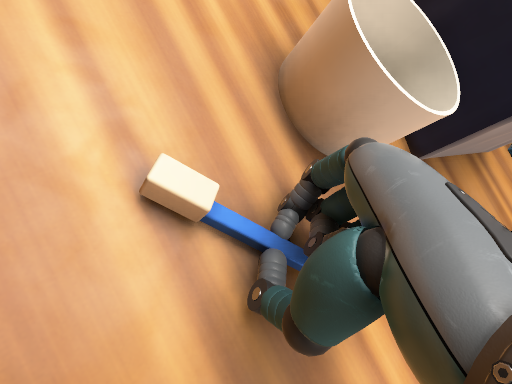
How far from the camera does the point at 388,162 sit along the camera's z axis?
0.364 feet

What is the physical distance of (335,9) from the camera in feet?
0.610

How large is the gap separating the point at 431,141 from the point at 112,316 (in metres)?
0.297

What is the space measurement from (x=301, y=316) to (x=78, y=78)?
0.524ft

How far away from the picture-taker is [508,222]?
1.234 feet

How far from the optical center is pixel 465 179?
0.355m

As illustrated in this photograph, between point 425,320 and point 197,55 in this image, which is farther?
point 197,55

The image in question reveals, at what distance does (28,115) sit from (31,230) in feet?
0.180

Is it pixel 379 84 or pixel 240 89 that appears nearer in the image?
pixel 379 84

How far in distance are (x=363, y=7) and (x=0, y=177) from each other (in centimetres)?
25.8

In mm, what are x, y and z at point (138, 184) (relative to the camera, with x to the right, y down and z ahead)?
(-61, -4, 158)

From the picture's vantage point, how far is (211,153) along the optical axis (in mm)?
187

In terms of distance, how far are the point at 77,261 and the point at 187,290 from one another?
5.1cm

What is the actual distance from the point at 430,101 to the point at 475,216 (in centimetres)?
18.3

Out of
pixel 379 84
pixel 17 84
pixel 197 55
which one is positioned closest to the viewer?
pixel 17 84

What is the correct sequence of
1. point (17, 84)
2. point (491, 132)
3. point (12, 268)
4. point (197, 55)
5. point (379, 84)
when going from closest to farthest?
point (12, 268) → point (17, 84) → point (379, 84) → point (197, 55) → point (491, 132)

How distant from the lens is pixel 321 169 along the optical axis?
0.163 meters

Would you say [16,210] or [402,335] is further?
[16,210]

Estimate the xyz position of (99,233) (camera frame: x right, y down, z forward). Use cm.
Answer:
(-7.2, 1.9, 14.1)

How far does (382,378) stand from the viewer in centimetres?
19.7

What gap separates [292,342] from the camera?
4.65 inches

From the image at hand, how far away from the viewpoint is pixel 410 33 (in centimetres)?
24.4

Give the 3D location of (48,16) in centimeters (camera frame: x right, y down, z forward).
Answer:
(-11.1, -9.4, 16.3)
